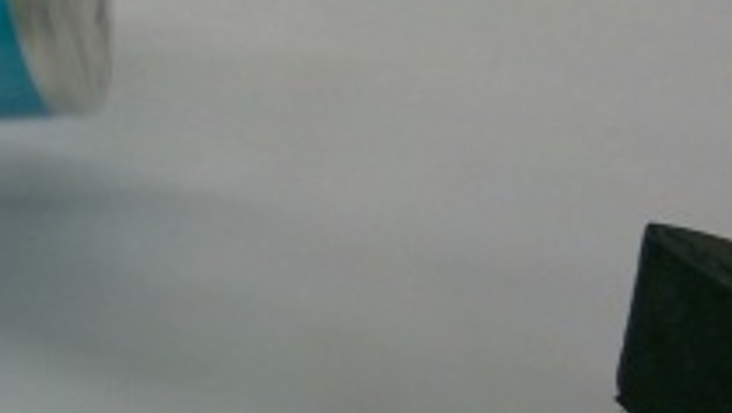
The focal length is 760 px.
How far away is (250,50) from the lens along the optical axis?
247 millimetres

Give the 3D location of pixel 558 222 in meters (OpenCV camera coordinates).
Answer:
(0.049, 0.004, 0.210)

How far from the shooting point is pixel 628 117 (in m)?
0.24

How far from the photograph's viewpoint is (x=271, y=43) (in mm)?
250

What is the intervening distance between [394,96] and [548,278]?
7.5 centimetres

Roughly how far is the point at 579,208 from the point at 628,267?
21mm

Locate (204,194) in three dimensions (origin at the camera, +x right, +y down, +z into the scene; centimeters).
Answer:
(-4.4, -0.3, 20.2)

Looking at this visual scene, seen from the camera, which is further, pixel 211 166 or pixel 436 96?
pixel 436 96

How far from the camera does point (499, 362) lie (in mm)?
179

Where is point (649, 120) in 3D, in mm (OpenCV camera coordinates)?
(82, -25, 243)

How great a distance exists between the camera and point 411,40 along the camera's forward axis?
0.851ft

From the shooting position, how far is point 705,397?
0.299 ft

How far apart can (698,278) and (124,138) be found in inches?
6.46

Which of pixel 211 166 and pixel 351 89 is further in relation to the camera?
pixel 351 89

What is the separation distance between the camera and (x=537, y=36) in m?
0.27

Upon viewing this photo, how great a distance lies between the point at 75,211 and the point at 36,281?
2.4 cm

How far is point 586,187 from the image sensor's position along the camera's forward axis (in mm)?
220

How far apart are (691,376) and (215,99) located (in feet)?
0.55

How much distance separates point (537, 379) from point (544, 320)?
0.02 meters

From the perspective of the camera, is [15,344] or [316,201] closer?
[15,344]

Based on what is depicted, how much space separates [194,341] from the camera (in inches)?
6.74

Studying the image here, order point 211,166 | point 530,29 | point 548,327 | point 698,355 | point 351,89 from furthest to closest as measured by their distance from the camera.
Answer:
1. point 530,29
2. point 351,89
3. point 211,166
4. point 548,327
5. point 698,355

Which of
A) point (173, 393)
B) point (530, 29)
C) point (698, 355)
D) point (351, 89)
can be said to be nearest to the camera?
point (698, 355)
